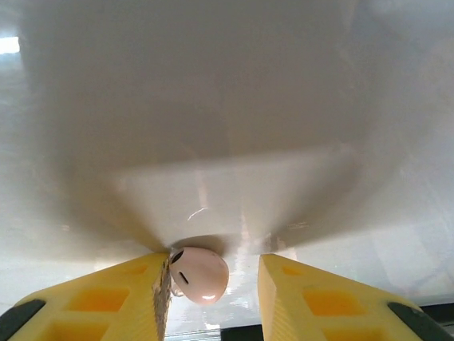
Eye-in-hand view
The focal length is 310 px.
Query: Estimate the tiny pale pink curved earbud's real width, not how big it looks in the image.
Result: 1.8 cm
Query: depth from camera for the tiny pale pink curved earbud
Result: 8.4 cm
